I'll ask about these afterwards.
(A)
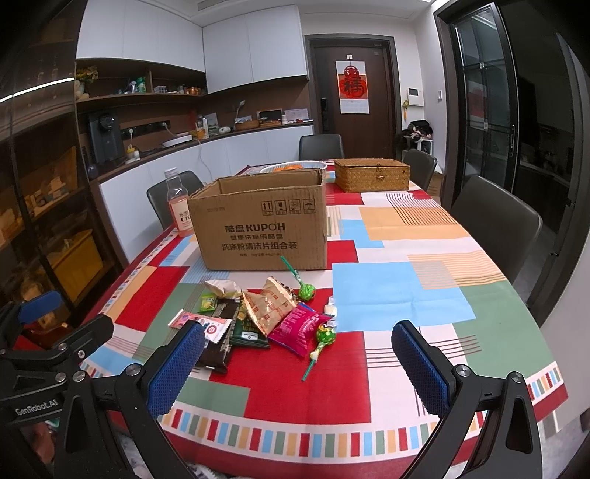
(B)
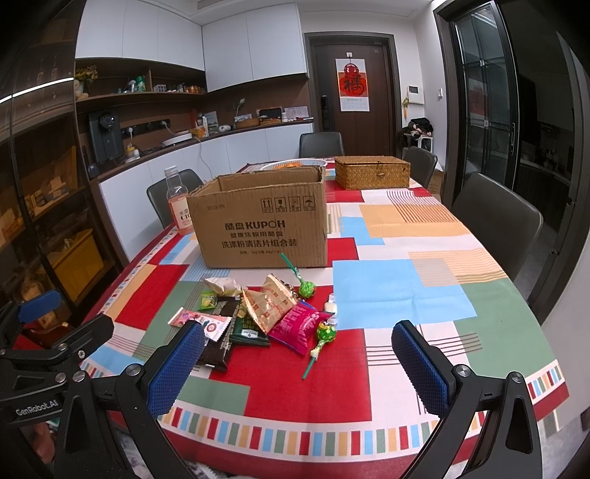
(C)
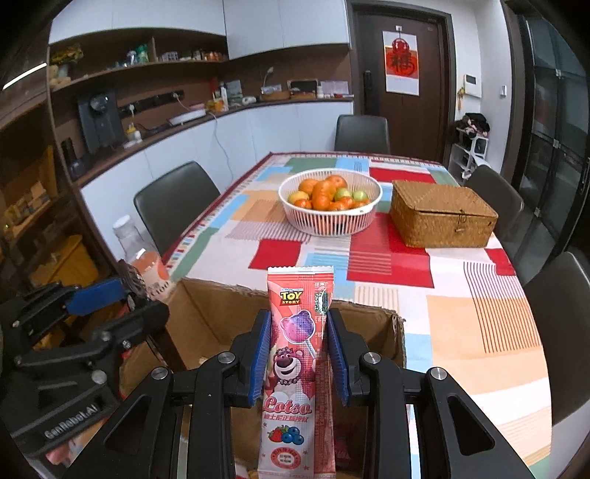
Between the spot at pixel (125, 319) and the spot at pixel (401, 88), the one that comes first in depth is the spot at pixel (125, 319).
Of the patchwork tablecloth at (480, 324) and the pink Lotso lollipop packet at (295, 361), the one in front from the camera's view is the pink Lotso lollipop packet.
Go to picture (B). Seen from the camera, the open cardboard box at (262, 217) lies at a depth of 13.8 in.
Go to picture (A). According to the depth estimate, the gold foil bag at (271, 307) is 11.0 in from the camera.
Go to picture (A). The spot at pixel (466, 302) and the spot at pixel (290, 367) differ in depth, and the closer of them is the spot at pixel (290, 367).
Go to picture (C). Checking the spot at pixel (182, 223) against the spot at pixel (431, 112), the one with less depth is the spot at pixel (182, 223).
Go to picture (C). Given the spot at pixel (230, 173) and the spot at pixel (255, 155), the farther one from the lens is the spot at pixel (255, 155).
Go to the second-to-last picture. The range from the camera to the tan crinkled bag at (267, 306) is 10.9 in.
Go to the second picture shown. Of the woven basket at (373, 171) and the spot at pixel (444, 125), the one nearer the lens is the woven basket at (373, 171).
